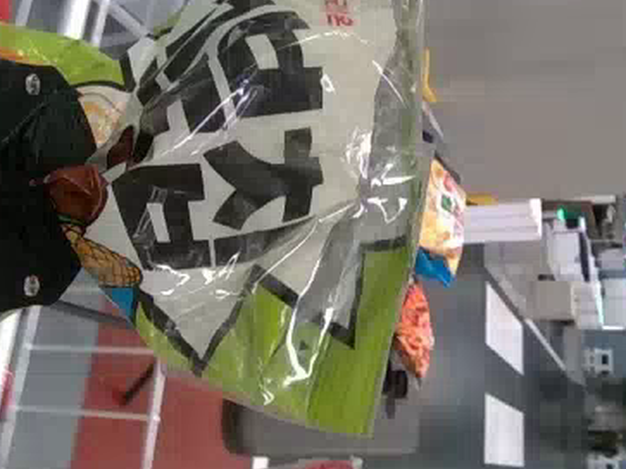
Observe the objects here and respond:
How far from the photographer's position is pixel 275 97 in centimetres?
17.4

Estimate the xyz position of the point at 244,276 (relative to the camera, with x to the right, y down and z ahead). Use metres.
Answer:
(-0.017, 0.010, 0.170)

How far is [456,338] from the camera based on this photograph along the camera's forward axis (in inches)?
190.44

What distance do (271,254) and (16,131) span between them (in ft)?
0.214

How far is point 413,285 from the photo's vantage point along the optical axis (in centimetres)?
137.0

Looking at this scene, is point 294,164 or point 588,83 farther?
point 588,83

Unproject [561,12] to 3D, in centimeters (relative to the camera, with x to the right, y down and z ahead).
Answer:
(52.8, -47.3, 140.0)

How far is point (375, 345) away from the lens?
0.181 metres

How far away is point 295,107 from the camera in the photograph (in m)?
0.174

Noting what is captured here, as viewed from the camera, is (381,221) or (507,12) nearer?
(381,221)

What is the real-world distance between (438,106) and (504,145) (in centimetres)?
25.0

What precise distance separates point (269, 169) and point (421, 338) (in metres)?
1.205

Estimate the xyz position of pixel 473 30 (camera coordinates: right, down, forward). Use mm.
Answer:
(360, -461, 1489)

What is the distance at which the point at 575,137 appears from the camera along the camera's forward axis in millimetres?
1666

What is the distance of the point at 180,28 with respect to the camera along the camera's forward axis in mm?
192

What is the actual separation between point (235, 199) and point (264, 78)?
3.3cm

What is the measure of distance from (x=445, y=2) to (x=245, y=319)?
4.889 ft

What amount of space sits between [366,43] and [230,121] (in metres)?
0.045

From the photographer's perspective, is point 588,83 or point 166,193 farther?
point 588,83

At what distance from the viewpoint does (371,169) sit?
17.9 centimetres

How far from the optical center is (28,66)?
0.144 metres
